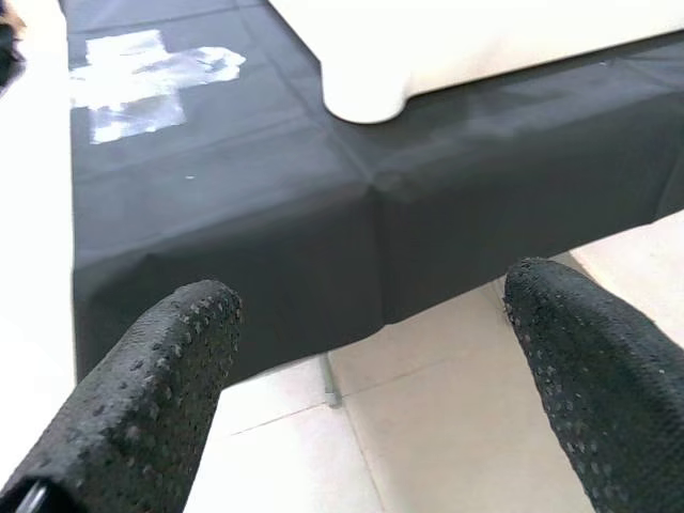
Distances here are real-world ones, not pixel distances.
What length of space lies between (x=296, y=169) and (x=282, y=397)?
0.692 m

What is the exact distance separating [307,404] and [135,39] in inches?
26.76

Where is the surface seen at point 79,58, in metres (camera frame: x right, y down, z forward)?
(-0.197, -0.146, 0.316)

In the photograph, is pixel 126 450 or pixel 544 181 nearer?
pixel 126 450

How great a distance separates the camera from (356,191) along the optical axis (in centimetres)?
23.6

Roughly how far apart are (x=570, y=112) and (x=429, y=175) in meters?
0.105

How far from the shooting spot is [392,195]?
0.242 metres

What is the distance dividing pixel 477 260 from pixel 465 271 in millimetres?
11

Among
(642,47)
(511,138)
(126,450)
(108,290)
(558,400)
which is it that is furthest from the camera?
(642,47)

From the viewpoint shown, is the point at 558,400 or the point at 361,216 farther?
the point at 361,216

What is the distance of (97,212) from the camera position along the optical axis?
0.217 m

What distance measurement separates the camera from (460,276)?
29.1cm

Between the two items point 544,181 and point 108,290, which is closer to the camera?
point 108,290

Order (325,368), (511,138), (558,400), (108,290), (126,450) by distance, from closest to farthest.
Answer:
(126,450) → (558,400) → (108,290) → (511,138) → (325,368)

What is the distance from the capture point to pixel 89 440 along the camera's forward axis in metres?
0.054

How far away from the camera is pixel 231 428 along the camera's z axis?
808 millimetres

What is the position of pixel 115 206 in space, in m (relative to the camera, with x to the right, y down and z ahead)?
(-0.118, -0.026, 0.219)

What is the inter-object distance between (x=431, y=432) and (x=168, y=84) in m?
0.729

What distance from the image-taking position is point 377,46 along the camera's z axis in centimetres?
24.0

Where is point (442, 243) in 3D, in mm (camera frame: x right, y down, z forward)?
(60, -9, 271)

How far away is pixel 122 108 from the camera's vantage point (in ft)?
0.901

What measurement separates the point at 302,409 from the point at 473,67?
70.3 centimetres

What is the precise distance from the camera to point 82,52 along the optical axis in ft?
1.049
